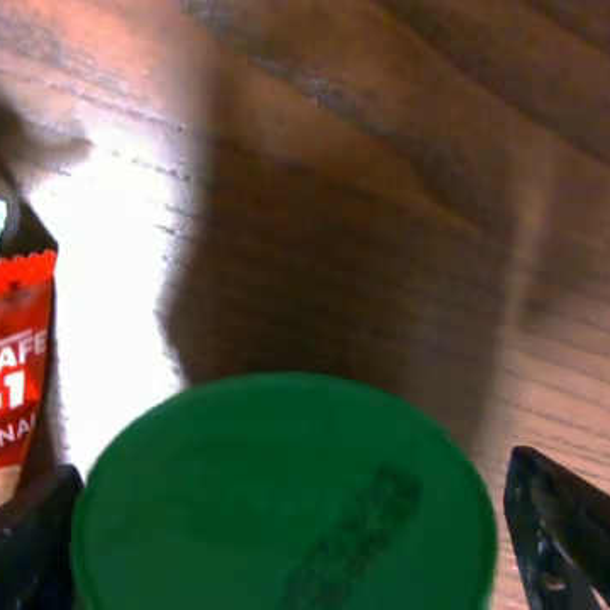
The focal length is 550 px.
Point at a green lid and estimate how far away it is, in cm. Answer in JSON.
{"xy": [285, 497], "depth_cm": 9.0}
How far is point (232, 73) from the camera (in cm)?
9.4
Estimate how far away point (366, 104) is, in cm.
9.5
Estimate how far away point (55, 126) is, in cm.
9.8
